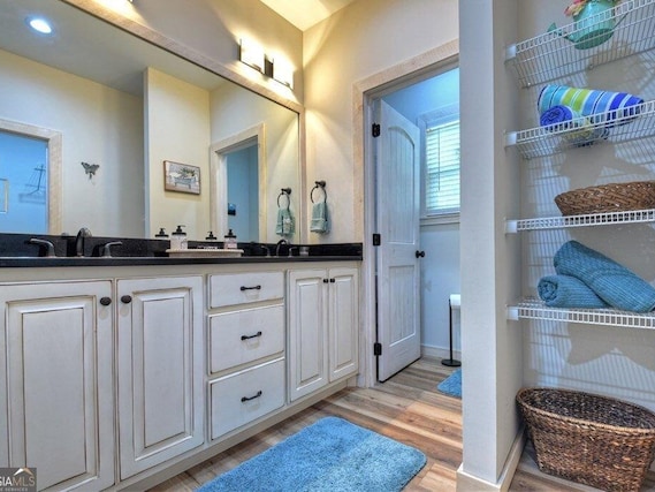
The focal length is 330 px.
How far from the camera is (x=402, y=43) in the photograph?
2136mm

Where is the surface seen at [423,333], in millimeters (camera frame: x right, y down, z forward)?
(859, 783, 2944)

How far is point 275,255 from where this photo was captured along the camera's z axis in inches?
94.6

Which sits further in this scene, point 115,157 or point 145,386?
point 115,157

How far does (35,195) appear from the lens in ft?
4.69

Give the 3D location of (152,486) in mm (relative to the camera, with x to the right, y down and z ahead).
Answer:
(-673, 928, 1283)

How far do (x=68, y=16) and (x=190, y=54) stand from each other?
1.88 ft

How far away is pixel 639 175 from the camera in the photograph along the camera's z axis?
1.27m

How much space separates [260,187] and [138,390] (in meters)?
1.57

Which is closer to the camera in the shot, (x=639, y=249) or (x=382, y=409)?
(x=639, y=249)

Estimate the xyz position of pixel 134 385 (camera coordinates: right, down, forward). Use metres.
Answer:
(-0.68, 0.49, 1.18)

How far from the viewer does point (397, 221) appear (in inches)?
99.1

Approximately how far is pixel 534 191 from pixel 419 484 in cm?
132

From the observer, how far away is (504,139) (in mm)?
1231

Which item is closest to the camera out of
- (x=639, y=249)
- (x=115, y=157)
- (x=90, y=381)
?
(x=90, y=381)

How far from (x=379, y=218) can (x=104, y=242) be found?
1615 millimetres

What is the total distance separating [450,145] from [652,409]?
2.19 metres

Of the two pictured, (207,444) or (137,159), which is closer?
(207,444)

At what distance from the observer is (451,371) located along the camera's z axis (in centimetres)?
251

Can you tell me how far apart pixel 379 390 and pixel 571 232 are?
148 cm

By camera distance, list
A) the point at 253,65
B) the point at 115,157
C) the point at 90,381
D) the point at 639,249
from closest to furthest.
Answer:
the point at 90,381, the point at 639,249, the point at 115,157, the point at 253,65

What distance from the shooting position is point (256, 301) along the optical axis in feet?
5.26

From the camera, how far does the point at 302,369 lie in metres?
1.84
